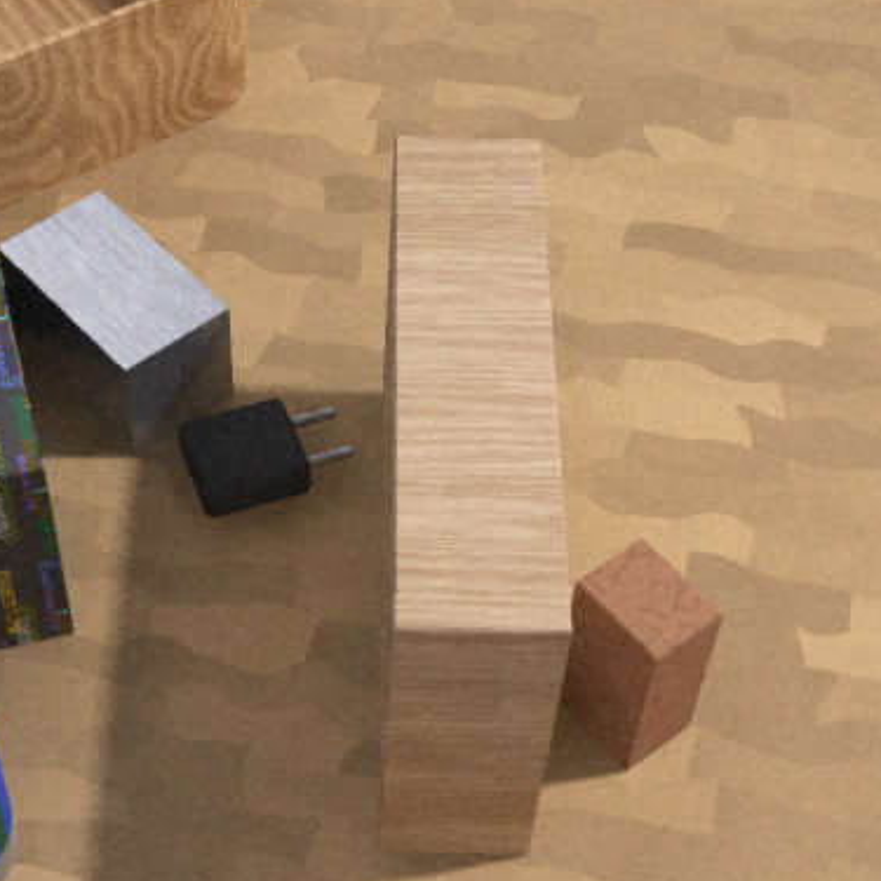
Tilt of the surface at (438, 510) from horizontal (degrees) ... 0
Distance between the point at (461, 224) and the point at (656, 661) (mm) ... 144
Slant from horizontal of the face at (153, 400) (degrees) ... 90
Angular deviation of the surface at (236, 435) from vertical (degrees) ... 90
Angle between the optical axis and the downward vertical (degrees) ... 39
